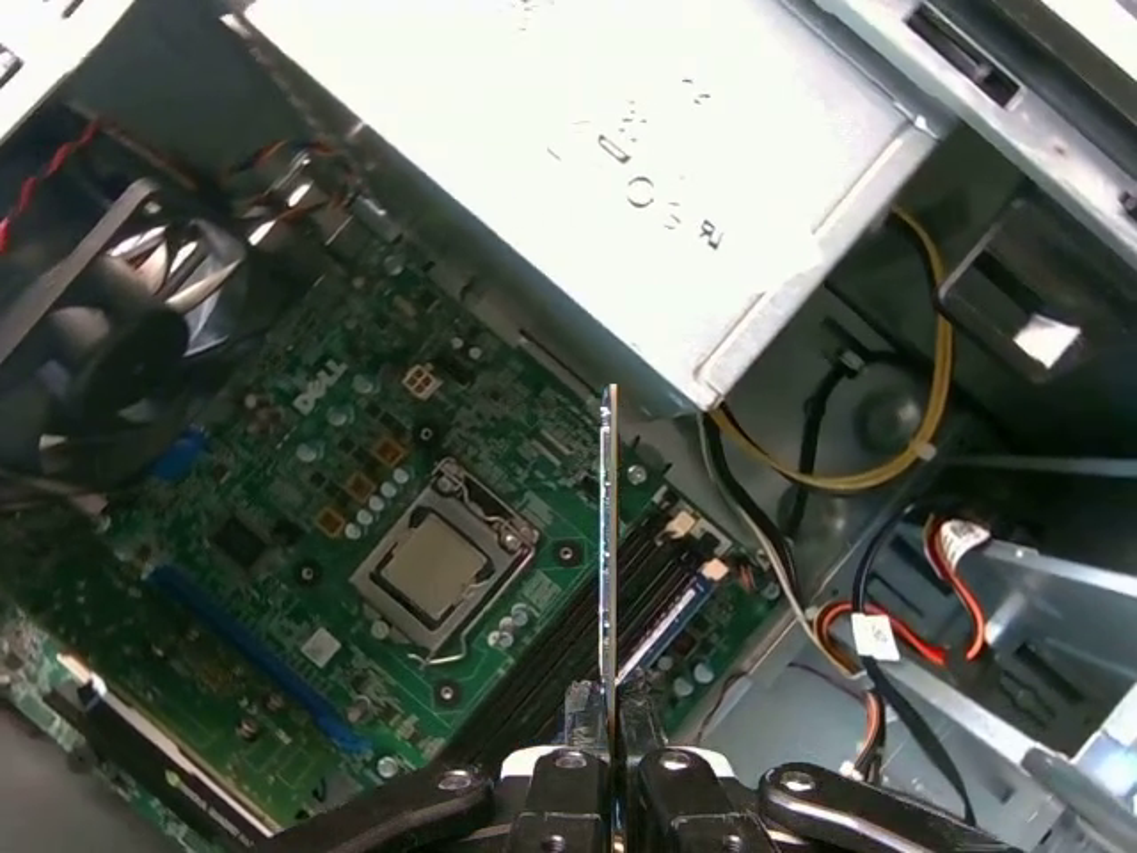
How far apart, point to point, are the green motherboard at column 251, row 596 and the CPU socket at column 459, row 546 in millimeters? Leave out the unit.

90

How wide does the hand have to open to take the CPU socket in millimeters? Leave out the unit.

66

